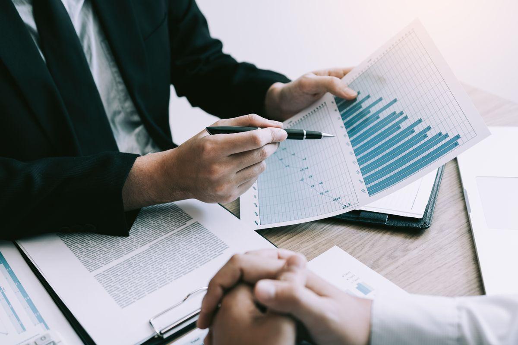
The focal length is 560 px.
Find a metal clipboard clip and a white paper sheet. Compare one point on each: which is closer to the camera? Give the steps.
Metal clipboard clip: pixel (178, 321), depth ≈ 46.2 cm
White paper sheet: pixel (368, 136), depth ≈ 58.3 cm
Compare the depths: 46.2 < 58.3
Closer to the camera: metal clipboard clip
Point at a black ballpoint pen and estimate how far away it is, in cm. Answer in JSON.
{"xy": [290, 132], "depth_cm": 57.5}
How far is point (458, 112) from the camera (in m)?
0.523
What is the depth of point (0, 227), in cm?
55.0
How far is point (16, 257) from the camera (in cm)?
54.5
